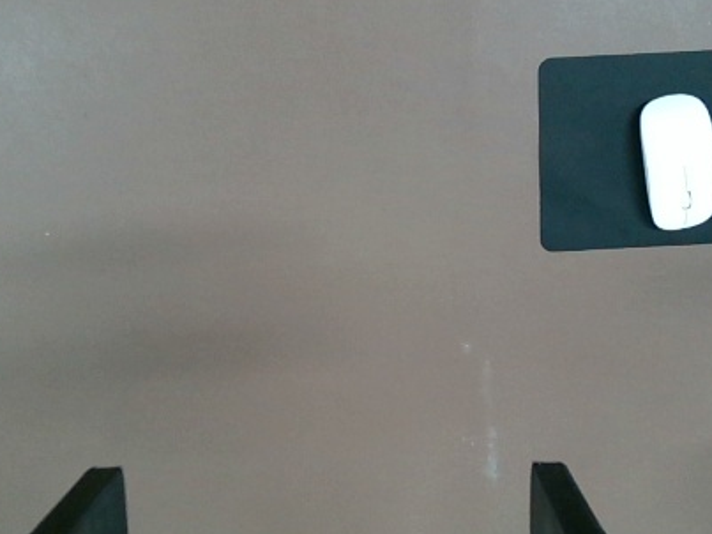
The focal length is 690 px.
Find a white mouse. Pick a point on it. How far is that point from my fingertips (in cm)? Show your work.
Where the fingertips would meet: at (331, 477), depth: about 16.4 cm
White mouse: at (677, 131), depth: about 55.1 cm
Ahead = object depth - fingertip depth = 55.1 - 16.4 = 38.7 cm
Right of the fingertips: about 25.5 cm
Down from the fingertips: about -13.2 cm
Distance = sqrt(ahead^2 + right^2 + down^2) = sqrt(38.7^2 + 25.5^2 + (-13.2)^2) = 48.2 cm
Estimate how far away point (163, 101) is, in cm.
56.7
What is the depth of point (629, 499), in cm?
63.6
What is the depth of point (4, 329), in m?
0.60
